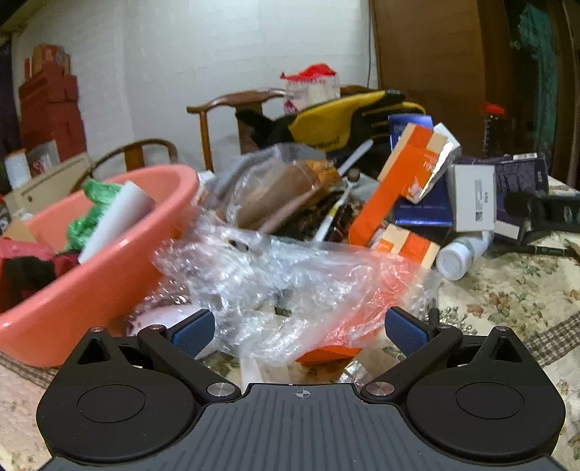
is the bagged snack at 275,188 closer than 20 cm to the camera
no
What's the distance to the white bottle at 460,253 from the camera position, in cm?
roughly 22.7 cm
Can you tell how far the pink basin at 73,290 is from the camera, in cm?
roughly 11.7 cm
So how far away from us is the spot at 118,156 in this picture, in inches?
roughly 48.4 in
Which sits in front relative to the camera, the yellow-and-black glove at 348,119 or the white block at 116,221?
the white block
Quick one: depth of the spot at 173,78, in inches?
roughly 44.5 in
